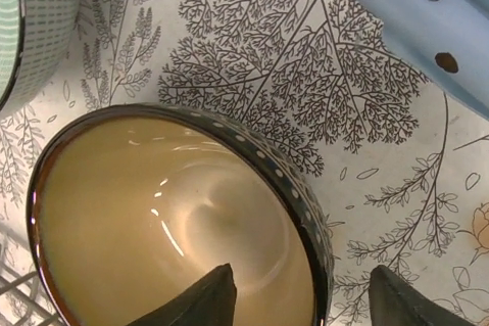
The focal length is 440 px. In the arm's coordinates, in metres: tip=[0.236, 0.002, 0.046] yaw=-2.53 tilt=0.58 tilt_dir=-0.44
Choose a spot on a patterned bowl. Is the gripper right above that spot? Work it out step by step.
Patterned bowl: at (167, 195)
Where the gripper would land: (333, 229)
Gap right in the picture ~ -0.068 m
Gap up in the picture ~ 0.014 m
Picture right, in the arm's axes = (cos(yaw), sin(yaw)) = (cos(-2.53), sin(-2.53)) = (-0.819, -0.574)
Picture up, in the arm's axes = (-sin(yaw), cos(yaw)) = (0.574, -0.819)
Move = gap right * picture right + gap up * picture up = -0.068 * (-0.819, -0.574) + 0.014 * (0.574, -0.819) = (0.064, 0.028) m
New position = tip + move = (0.236, 0.002) + (0.064, 0.028) = (0.300, 0.030) m
Distance to move = sqrt(0.064**2 + 0.028**2) = 0.070 m
Lined up (within 0.02 m)? 0.070 >= 0.02, so no
